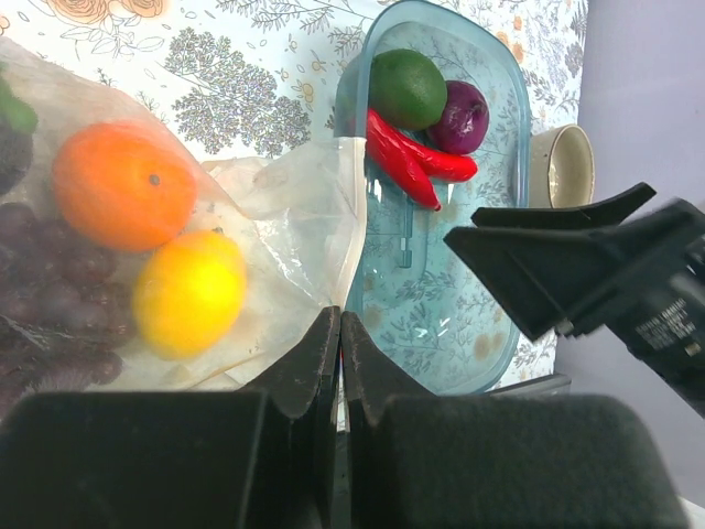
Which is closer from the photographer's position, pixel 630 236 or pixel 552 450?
pixel 552 450

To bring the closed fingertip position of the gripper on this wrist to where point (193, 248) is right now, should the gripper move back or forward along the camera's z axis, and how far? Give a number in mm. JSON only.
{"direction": "forward", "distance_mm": 106}

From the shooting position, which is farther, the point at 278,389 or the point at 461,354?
the point at 461,354

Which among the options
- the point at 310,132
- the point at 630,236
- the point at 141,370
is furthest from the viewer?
the point at 310,132

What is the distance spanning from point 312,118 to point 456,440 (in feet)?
1.266

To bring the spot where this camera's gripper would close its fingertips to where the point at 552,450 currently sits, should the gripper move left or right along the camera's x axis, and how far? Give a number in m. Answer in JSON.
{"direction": "right", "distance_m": 0.017}

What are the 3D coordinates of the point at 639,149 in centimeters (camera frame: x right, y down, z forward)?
(48.0, -19.3, 69.3)

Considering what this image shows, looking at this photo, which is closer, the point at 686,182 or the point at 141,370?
the point at 141,370

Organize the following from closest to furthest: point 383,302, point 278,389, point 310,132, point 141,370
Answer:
point 278,389, point 141,370, point 310,132, point 383,302

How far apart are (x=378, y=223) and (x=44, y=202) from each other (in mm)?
295

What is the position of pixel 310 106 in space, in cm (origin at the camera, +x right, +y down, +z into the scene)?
(-3.0, -14.5, 38.5)

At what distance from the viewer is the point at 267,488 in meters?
0.035

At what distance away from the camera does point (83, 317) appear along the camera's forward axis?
238 mm

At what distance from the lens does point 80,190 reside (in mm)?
222

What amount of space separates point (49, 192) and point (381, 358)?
0.215m

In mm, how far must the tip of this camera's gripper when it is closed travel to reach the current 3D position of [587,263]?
153

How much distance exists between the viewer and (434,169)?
45.0cm

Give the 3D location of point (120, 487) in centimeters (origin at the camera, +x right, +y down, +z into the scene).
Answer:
(-1.6, 1.5, 3.0)

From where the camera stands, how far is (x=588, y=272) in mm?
227

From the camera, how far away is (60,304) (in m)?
0.232

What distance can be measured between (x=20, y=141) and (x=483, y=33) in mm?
385

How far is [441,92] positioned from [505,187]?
0.240 metres

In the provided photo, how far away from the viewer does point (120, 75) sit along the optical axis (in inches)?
11.29

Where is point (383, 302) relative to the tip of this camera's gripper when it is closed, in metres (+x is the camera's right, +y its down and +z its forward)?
(0.044, 0.018, 0.314)

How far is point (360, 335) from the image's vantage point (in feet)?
0.380

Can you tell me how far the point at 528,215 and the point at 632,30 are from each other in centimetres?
62.5

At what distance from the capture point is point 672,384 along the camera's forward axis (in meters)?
0.249
